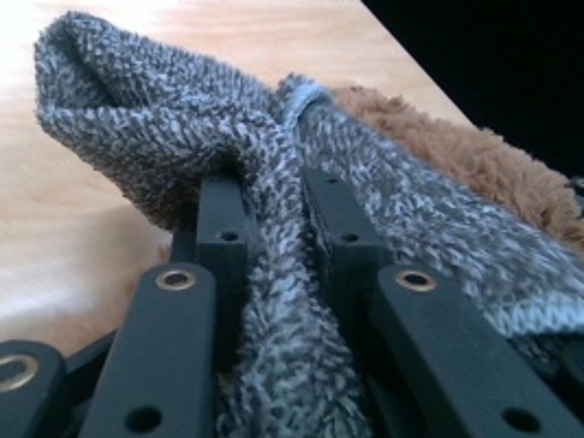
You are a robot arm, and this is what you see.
Is the point at 243,347 nearer to the camera than the grey towel at 136,108, or the other way round?
Answer:
the point at 243,347
Which of the point at 438,316 and the point at 222,125 is at the greater distance from the camera?
Answer:
the point at 222,125
From the camera, how far is the point at 16,93? No need to be exact.
Answer:
about 23 cm
Please report the distance between the lens and the point at 246,209. No need to be exact.
Answer:
about 10 cm
Can you tell if the point at 351,401 is more than 3.3 cm away from the camera? Yes or no?
Answer:
yes
Give me the range from the camera to the point at 386,401. No need to be exact.
Answer:
about 7 cm
